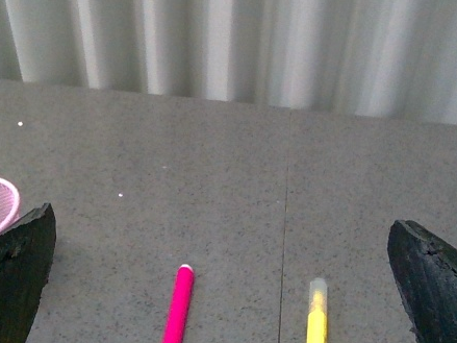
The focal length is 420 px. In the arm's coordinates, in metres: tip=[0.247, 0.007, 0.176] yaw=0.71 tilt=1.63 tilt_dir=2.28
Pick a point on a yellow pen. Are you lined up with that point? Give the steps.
Yellow pen: pixel (318, 317)
Spot straight below the gripper: below the picture
Gap right in the picture ≈ 0.089 m
Gap up in the picture ≈ 0.153 m
Picture right, in the arm's axes = (cos(yaw), sin(yaw)) = (cos(0.71), sin(0.71)) = (0.758, 0.652)
Picture up, in the arm's axes = (-sin(yaw), cos(yaw)) = (-0.652, 0.758)
Move = gap right × picture right + gap up × picture up = 0.089 × (0.758, 0.652) + 0.153 × (-0.652, 0.758) = (-0.032, 0.174) m
Goal = tip + move = (0.247, 0.007) + (-0.032, 0.174) = (0.215, 0.181) m
Length of the move = √((-0.032)² + 0.174²) = 0.177 m
Lined up (within 0.02 m)? 0.177 ≥ 0.02, so no
